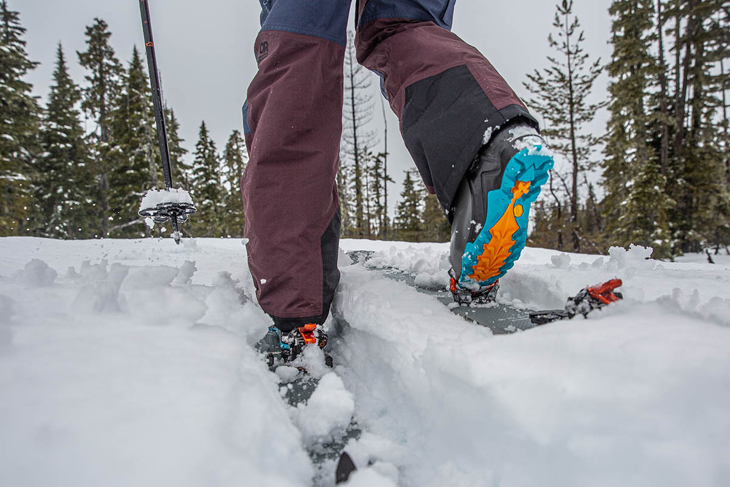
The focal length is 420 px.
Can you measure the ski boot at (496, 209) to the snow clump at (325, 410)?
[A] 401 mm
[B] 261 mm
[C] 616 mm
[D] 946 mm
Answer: [A]
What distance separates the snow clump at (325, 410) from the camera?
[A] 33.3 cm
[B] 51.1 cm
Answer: [B]
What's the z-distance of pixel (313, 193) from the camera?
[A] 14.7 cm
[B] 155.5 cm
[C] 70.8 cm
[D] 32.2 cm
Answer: [C]
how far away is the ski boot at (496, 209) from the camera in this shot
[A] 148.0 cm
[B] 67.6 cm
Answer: [B]
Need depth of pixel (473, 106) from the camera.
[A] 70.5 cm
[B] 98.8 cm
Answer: [A]
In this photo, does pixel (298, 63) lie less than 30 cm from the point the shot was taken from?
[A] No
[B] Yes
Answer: [A]
